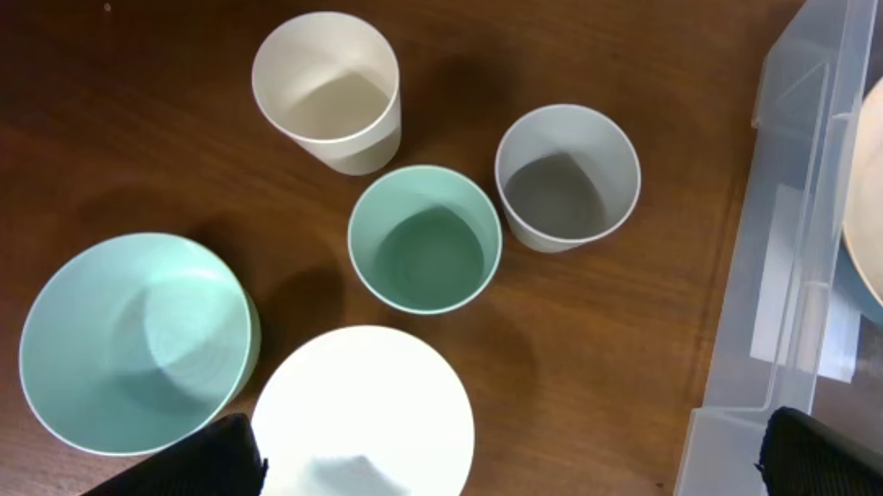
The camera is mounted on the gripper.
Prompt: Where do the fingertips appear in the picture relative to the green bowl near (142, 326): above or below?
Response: below

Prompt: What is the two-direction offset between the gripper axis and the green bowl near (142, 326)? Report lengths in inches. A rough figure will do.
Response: 9 to the left and 4 down

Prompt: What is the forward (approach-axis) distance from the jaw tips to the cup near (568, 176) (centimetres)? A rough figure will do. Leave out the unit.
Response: 27

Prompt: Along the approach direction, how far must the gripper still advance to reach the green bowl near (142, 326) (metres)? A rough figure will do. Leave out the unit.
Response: 0.20

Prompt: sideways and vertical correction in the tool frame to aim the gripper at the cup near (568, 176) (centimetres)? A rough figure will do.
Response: 3 to the right and 4 down

